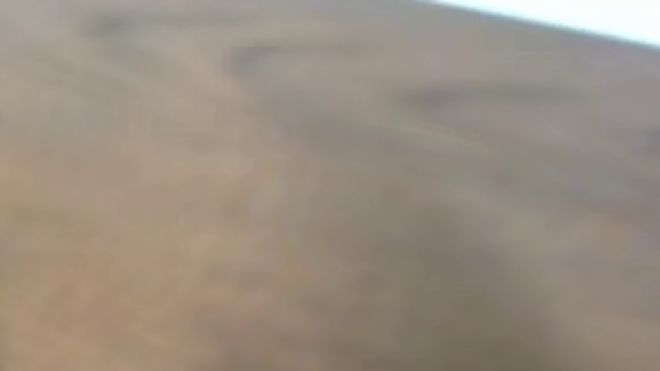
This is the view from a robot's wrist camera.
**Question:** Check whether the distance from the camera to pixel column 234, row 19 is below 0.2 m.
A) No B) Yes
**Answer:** A) No

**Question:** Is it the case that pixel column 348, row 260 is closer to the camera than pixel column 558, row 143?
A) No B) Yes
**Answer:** B) Yes

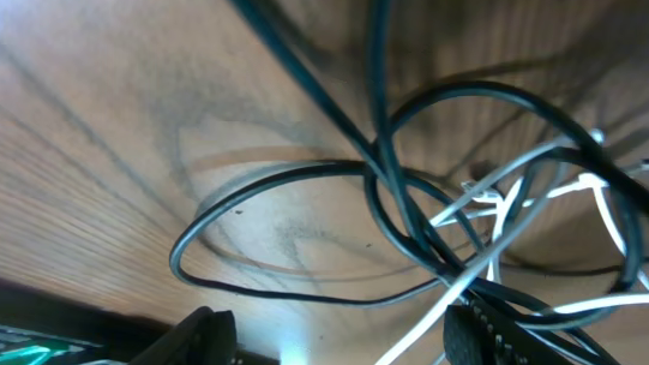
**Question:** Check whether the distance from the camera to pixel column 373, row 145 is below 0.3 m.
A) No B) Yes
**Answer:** B) Yes

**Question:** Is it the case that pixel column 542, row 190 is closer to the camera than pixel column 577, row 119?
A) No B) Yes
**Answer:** A) No

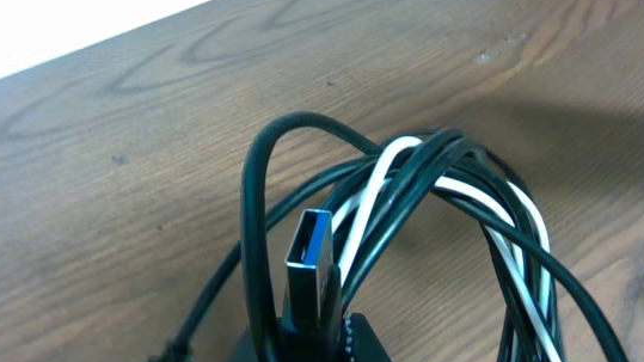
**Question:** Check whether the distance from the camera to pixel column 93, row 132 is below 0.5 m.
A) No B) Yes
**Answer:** B) Yes

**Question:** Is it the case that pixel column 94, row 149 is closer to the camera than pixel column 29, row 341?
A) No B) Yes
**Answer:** A) No

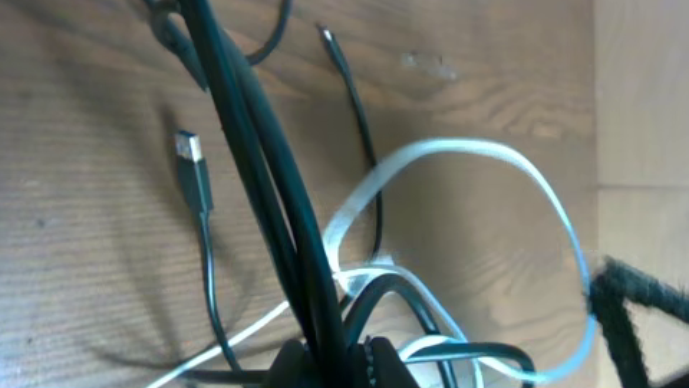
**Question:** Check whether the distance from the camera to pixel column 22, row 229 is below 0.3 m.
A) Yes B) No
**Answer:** A) Yes

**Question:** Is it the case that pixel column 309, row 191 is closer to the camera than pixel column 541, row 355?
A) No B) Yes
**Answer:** B) Yes

